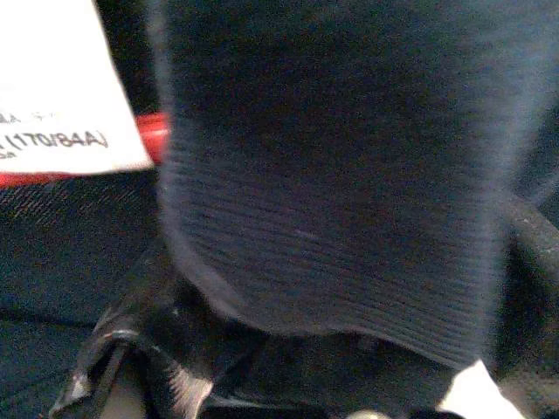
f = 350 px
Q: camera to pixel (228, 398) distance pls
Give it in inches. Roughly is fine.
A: 3
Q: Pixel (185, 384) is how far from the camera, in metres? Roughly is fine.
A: 0.06
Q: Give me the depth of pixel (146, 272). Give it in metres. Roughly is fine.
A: 0.06
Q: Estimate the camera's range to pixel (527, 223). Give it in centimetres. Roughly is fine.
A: 6
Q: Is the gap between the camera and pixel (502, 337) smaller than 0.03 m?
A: No
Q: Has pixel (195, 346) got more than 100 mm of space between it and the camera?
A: No
